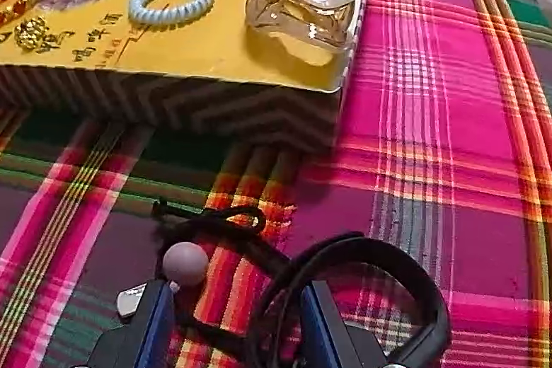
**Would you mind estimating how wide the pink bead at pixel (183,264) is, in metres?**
0.015 metres

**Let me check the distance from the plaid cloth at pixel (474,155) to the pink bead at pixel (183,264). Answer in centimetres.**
13.1 centimetres

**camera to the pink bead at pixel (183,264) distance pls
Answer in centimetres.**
13.9 centimetres

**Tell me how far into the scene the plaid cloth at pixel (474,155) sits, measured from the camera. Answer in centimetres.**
16.9 centimetres

